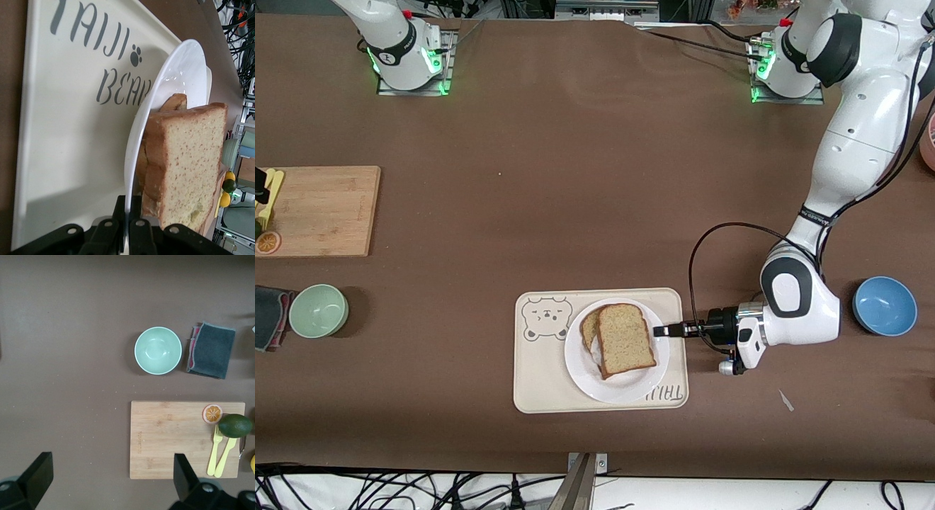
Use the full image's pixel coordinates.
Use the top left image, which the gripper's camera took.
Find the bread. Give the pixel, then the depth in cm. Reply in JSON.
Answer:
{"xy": [188, 159], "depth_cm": 18.2}

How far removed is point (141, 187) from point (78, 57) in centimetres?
11.5

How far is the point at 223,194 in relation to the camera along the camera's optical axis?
3.431 ft

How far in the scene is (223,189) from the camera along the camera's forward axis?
3.358ft

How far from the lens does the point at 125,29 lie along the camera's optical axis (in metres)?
0.177

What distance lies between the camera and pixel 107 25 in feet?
0.522

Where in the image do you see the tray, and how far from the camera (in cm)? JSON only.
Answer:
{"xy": [60, 149], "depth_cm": 14.6}

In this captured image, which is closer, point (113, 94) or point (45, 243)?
point (45, 243)

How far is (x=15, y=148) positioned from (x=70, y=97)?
1.86 inches

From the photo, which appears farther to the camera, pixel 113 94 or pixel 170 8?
pixel 170 8

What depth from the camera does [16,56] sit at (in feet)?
0.371

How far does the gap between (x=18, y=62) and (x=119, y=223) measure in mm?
108

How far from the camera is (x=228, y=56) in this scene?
569 mm

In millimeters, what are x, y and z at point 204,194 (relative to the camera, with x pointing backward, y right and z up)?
(-226, 88, -76)

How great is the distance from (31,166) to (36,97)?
0.043 metres

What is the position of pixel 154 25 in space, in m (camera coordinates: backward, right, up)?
(-0.202, 0.027, 0.100)

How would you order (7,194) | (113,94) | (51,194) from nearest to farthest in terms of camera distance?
(7,194) < (51,194) < (113,94)

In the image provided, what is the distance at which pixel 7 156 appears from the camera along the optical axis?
11.8 cm

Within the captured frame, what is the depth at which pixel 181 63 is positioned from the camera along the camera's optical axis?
213mm
